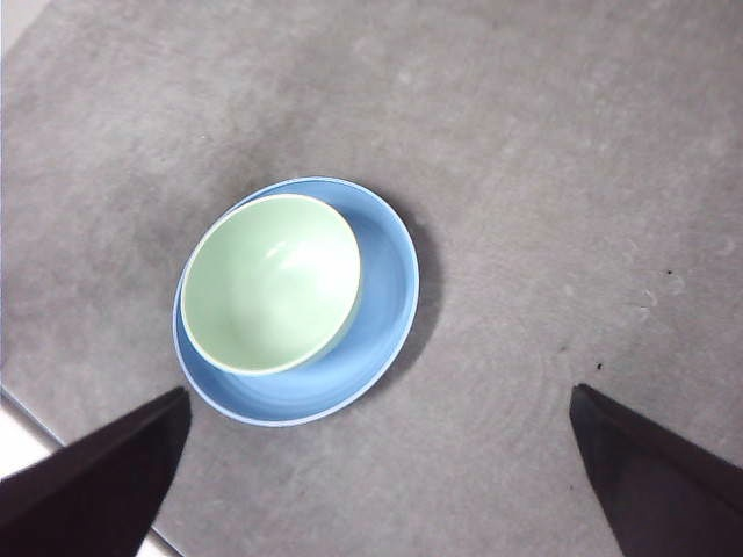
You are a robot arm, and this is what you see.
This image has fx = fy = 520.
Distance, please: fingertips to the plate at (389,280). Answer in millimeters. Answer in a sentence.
I'd put it at 279 millimeters.
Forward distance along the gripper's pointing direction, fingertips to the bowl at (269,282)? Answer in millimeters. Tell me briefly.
287 millimeters or so.
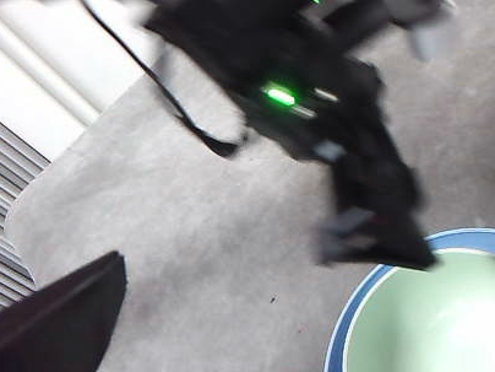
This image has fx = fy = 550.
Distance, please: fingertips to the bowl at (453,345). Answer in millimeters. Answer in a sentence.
I'd put it at 299 millimeters.
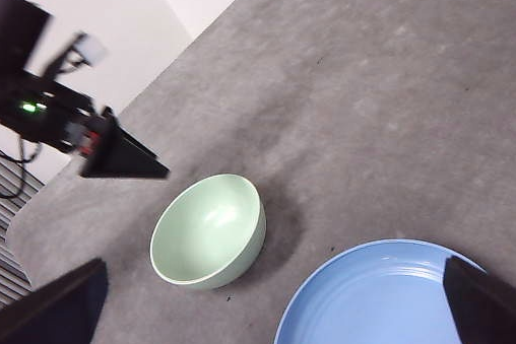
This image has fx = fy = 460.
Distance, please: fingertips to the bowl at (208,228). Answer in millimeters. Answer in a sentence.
I'd put it at 444 millimeters.
